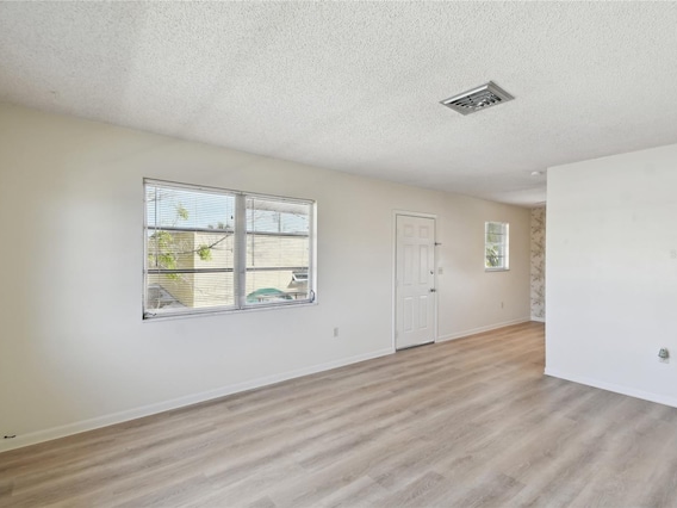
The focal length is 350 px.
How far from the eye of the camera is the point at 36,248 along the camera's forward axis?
2570mm

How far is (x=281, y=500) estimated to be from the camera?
2.02 meters

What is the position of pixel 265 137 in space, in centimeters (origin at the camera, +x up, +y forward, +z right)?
(106, 321, -67)

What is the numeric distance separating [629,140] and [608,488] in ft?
9.46

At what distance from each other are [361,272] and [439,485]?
2.83m

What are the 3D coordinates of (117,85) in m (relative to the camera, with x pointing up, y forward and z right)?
(1.08, 2.24, -1.42)

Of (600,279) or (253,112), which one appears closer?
(253,112)

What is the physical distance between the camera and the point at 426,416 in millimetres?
3093

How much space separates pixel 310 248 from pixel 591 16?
3.19 metres

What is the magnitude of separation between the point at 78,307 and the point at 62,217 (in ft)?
2.31

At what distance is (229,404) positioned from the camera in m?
3.28

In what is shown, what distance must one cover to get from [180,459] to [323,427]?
1.07m

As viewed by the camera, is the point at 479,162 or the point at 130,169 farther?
the point at 479,162

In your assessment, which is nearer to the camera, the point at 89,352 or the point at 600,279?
the point at 89,352

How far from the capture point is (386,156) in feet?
12.6

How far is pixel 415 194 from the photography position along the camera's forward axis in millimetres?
5475

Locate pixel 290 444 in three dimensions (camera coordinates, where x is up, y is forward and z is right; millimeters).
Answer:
(-1415, 2620, -361)

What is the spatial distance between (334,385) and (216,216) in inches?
85.2

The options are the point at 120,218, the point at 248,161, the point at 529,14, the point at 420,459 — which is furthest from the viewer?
the point at 248,161

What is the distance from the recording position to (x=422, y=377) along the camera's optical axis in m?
4.11

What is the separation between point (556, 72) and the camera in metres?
2.09

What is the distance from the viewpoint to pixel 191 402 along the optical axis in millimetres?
3280

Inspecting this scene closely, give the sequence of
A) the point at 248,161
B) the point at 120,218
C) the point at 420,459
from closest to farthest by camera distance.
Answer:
1. the point at 420,459
2. the point at 120,218
3. the point at 248,161
